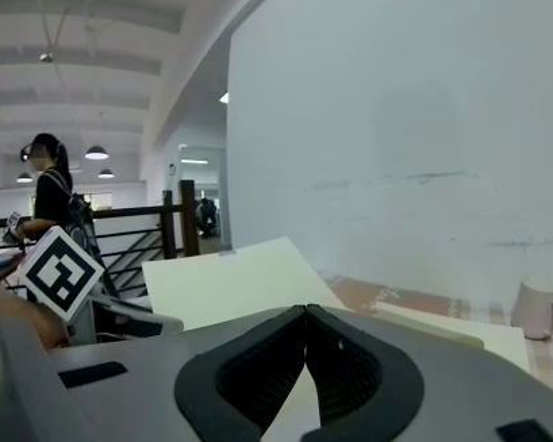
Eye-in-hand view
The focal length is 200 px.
Question: At what distance from the camera does pixel <204, 143> appear?
[a] 20.1 feet
[b] 28.4 feet
[c] 14.2 feet
[d] 10.0 feet
Answer: [c]

Question: At what distance from the camera does pixel <461, 287> appear?
[a] 1.1 feet
[b] 0.3 feet
[c] 0.6 feet
[d] 2.1 feet
Answer: [a]

Question: At what distance from the camera does pixel <198, 157> appear?
[a] 3.3 feet
[b] 14.5 feet
[c] 1.6 feet
[d] 6.9 feet
Answer: [b]

Question: At what distance from the camera does pixel <256, 153> appear?
[a] 6.2 feet
[b] 3.0 feet
[c] 27.6 feet
[d] 13.1 feet
Answer: [b]

Question: At what distance from the camera does pixel <139, 158> appear?
[a] 15.7 feet
[b] 31.8 feet
Answer: [a]

Question: At what distance from the camera does pixel <176, 87> appear?
[a] 6.5 feet
[b] 11.0 feet
[c] 3.8 feet
Answer: [a]

Question: Next, the distance between pixel <176, 87> and pixel <256, 153>.
[a] 1.4 feet
[b] 13.6 feet
[c] 6.3 feet
[d] 2.9 feet
Answer: [c]

